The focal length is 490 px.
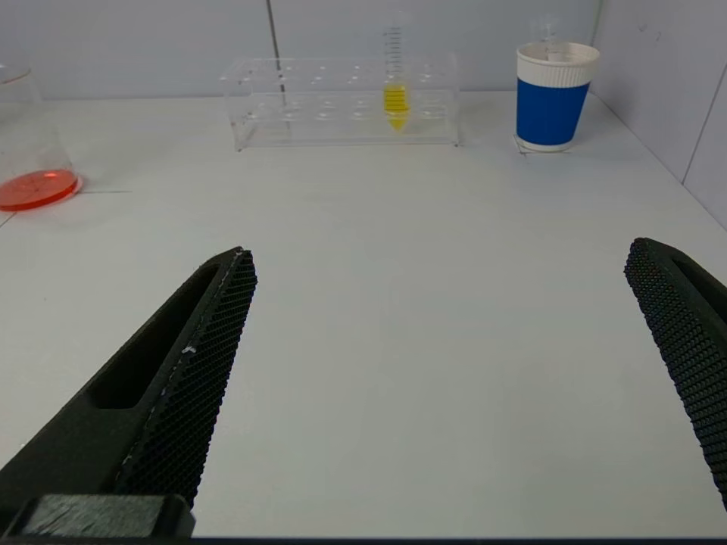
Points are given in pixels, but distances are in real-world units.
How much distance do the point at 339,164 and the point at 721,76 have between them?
0.335 metres

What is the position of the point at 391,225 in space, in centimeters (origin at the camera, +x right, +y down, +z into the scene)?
(2.3, -3.7, 39.9)

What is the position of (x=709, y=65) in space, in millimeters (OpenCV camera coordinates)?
(285, -171, 384)

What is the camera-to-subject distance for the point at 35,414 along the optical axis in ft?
0.898

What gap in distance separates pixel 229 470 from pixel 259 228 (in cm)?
21.4

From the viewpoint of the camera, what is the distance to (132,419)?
76 mm

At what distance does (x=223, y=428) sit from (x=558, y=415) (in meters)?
0.172

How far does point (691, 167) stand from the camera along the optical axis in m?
0.411

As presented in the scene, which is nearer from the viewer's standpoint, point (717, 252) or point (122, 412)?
point (122, 412)

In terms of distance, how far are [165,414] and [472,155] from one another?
0.461 meters

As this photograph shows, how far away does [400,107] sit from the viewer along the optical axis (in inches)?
19.96

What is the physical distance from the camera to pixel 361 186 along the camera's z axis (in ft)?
1.488

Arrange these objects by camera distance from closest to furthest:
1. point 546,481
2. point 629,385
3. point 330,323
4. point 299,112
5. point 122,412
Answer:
1. point 122,412
2. point 546,481
3. point 629,385
4. point 330,323
5. point 299,112

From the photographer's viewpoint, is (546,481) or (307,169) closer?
(546,481)

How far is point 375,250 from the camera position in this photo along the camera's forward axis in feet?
1.218

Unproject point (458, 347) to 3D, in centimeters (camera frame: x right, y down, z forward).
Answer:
(5.7, 4.4, 28.9)

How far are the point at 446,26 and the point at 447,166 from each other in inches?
9.65

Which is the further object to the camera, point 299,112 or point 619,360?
point 299,112

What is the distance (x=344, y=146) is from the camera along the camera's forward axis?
0.527 m

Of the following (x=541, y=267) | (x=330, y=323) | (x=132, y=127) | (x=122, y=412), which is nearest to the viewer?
(x=122, y=412)

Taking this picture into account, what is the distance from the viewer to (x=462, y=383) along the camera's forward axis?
0.267 m

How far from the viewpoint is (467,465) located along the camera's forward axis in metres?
0.228

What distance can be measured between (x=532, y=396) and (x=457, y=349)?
51 mm
